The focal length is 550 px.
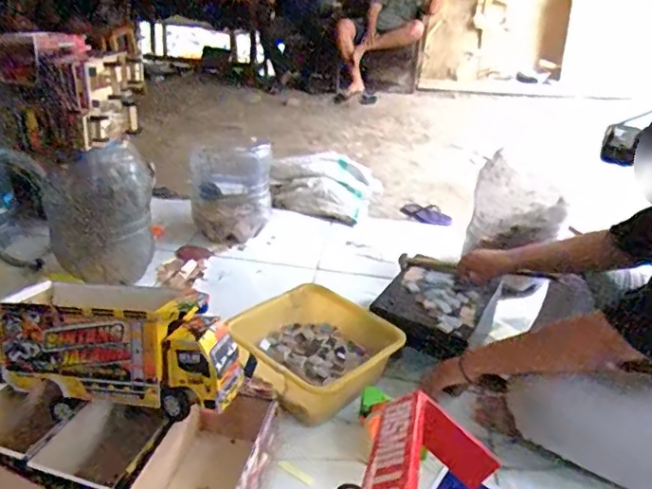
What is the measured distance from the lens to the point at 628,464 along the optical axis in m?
0.91

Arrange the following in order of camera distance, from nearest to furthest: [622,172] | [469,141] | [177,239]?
[177,239] < [622,172] < [469,141]

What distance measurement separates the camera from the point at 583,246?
45.54 inches

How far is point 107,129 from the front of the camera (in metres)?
1.54

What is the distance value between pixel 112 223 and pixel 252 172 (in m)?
0.43

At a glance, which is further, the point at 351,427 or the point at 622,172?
the point at 622,172

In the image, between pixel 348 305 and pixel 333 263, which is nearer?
pixel 348 305

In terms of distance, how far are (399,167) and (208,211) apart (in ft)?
3.94

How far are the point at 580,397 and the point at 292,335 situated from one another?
52.7cm

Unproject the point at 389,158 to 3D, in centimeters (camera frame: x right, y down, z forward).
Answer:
(28.9, -40.2, 262.4)

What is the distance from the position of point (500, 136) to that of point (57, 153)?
2.08 m

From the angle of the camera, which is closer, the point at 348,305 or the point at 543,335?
the point at 543,335

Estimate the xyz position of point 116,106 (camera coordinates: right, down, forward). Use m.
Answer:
(-0.605, -0.398, 1.530)

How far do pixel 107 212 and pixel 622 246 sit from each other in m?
1.09

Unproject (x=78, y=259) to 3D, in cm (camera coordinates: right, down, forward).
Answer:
(-66.0, 3.9, 140.6)

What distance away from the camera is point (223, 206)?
1.57 meters

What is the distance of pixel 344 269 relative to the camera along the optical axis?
4.909 ft

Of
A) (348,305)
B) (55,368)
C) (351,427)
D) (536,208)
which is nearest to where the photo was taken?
(55,368)

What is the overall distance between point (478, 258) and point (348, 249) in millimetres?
422

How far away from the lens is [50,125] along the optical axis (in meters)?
1.55

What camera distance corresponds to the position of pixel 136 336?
736 mm

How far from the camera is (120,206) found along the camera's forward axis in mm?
1228

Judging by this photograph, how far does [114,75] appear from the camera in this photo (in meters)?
1.47
